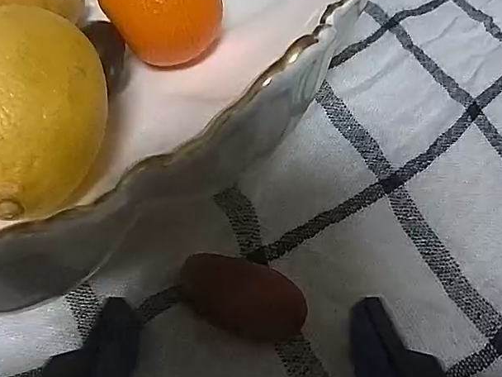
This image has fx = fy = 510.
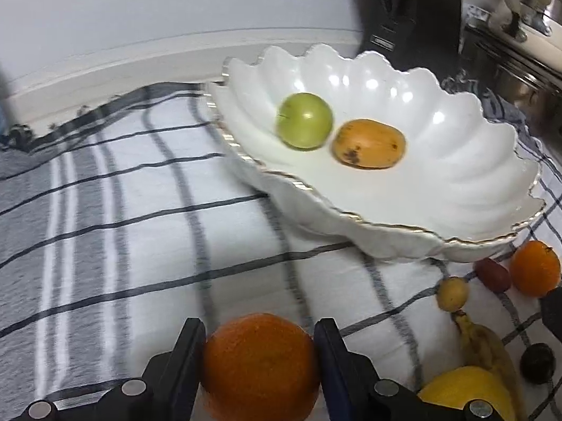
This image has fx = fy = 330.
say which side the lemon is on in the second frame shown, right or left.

right

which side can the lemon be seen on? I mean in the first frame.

left

